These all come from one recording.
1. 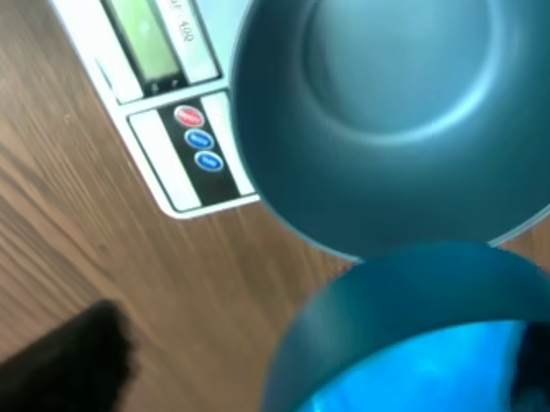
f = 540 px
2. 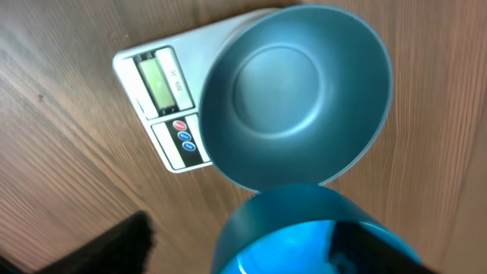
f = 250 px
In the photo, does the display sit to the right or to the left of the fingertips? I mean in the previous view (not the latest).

left

